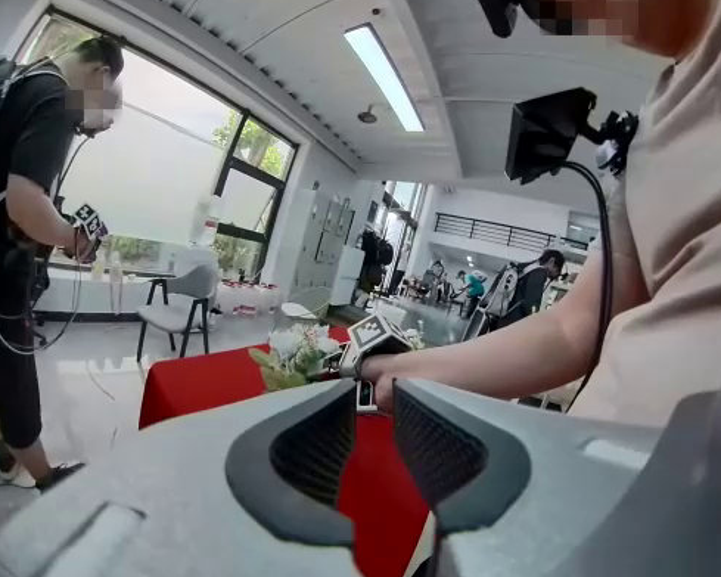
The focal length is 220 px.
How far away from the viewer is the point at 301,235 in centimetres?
284.1

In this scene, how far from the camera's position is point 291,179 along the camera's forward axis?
3027 millimetres

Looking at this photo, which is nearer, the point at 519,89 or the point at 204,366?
the point at 204,366

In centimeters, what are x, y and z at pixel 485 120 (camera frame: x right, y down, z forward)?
(128.9, -175.4, 173.6)

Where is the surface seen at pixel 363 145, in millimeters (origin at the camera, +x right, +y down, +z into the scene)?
(14, -2304, 3179)

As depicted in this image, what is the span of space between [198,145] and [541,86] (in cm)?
349.8

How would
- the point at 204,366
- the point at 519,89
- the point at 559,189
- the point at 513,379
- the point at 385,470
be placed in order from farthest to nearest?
the point at 559,189, the point at 519,89, the point at 204,366, the point at 385,470, the point at 513,379

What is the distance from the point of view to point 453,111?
176.9cm

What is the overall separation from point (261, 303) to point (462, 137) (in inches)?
129.41

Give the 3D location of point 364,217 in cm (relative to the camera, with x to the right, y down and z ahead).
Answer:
(8.0, -149.0, 453.2)

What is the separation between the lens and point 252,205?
292.3 centimetres

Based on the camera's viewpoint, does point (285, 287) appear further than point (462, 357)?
Yes

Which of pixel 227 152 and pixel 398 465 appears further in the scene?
pixel 227 152

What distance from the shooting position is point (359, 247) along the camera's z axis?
156.37 inches

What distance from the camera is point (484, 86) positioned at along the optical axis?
132.5cm

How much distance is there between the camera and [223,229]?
8.833ft

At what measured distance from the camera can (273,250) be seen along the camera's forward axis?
10.298ft

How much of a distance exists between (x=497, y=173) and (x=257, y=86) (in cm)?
336.5

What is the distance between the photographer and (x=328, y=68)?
1628 mm

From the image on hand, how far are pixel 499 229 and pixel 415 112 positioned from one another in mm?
3628

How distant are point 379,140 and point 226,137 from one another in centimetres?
211.0

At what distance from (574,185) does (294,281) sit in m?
4.116

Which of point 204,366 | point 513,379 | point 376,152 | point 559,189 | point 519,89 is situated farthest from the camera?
point 376,152
